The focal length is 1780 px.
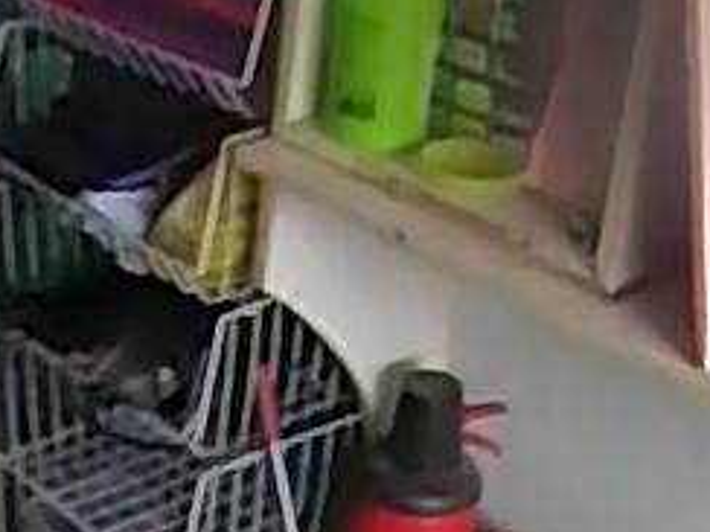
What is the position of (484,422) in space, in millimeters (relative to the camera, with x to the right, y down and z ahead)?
(129, 157, 1776)

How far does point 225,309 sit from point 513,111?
0.330 metres

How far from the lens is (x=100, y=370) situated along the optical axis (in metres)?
1.789

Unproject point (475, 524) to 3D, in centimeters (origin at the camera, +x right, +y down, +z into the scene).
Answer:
(12.5, 26.9, 184.5)

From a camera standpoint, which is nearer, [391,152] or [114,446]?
[391,152]

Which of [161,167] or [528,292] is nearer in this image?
[528,292]

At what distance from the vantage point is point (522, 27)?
1.548 metres

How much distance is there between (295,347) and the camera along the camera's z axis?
178.4 cm

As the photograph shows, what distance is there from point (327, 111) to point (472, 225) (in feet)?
0.627

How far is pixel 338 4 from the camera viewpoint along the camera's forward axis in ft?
5.055

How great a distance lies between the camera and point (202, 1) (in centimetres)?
161.0

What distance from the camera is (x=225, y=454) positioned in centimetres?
181.5

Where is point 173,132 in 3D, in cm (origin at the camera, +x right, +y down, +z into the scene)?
(-19.1, -14.0, 187.4)

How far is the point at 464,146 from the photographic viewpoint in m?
1.583

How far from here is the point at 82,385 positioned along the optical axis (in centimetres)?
183.7

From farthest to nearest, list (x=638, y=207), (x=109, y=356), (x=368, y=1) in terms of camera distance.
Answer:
(x=109, y=356) > (x=368, y=1) > (x=638, y=207)

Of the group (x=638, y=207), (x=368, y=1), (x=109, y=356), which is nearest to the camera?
(x=638, y=207)

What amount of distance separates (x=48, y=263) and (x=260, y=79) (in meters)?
0.401

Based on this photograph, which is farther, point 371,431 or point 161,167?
point 371,431

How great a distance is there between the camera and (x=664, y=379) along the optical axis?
1362mm

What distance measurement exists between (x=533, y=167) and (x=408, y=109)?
13.0 cm

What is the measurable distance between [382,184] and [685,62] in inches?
13.13

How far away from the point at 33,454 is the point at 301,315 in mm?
444
